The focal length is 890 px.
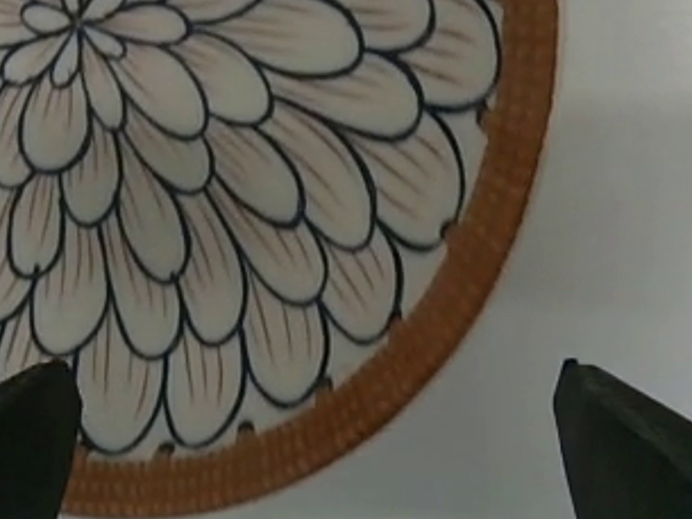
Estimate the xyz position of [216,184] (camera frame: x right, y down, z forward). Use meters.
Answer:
(-0.027, -0.016, 0.190)

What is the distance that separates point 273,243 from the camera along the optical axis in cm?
18.9

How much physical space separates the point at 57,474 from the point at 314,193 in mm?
74

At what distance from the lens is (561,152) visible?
0.559 ft

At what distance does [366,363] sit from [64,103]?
8.7 centimetres

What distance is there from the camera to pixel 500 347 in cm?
18.7

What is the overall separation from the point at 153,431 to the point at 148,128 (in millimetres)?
67

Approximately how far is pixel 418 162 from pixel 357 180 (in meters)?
0.015

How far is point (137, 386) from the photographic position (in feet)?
0.664

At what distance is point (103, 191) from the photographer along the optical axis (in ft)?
0.649

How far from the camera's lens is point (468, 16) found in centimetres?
15.2

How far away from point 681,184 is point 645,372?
39 mm

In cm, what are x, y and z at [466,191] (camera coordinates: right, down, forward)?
(2.1, -1.2, 15.8)

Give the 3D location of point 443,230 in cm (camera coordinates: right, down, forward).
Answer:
(1.8, -0.5, 16.2)

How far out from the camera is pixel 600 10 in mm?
160

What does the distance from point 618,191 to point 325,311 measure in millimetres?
62

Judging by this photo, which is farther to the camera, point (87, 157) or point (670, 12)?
point (87, 157)

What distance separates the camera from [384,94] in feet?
0.556

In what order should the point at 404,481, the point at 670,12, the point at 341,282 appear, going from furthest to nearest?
the point at 404,481, the point at 341,282, the point at 670,12

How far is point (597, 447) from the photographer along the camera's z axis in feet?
0.412

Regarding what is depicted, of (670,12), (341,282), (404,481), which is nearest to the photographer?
(670,12)

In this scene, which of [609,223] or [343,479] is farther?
[343,479]
